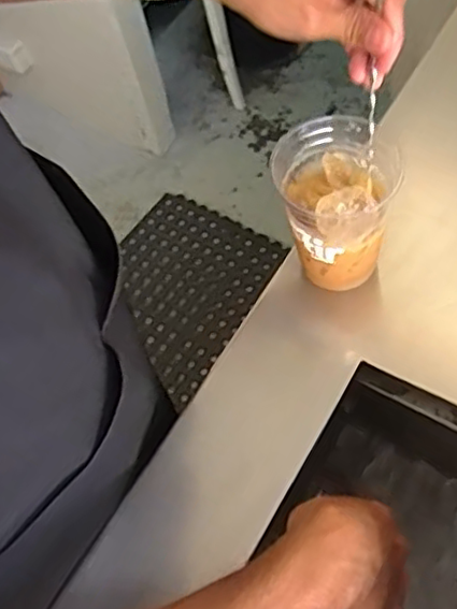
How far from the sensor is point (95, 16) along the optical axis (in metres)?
1.424

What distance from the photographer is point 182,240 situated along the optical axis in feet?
5.297

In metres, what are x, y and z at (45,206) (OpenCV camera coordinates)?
(-0.106, -0.058, 0.413)

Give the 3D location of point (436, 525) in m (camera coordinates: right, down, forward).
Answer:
(0.193, 0.206, 0.629)

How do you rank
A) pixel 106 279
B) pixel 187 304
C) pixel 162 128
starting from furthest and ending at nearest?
pixel 162 128, pixel 187 304, pixel 106 279

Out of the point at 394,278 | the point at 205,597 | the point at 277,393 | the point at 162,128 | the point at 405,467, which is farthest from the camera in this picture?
the point at 162,128

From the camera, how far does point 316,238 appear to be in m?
0.499

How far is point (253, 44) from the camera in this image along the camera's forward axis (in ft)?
6.266

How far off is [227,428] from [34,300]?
0.407 m

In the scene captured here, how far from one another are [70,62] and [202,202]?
1.398 ft

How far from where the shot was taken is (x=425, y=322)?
1.886 feet

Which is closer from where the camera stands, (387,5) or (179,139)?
(387,5)

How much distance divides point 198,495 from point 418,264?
0.332 meters

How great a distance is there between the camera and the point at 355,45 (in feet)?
1.403

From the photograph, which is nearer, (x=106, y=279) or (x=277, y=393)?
(x=106, y=279)

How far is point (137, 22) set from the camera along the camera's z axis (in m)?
1.469

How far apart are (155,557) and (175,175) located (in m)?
1.170

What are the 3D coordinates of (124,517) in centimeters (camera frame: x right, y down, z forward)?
(-10.1, 21.0, 70.1)

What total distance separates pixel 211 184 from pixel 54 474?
4.464 feet

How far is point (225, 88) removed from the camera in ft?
5.839

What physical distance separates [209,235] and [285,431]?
3.068ft

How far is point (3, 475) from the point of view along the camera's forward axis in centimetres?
35.3

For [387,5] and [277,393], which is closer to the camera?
[387,5]
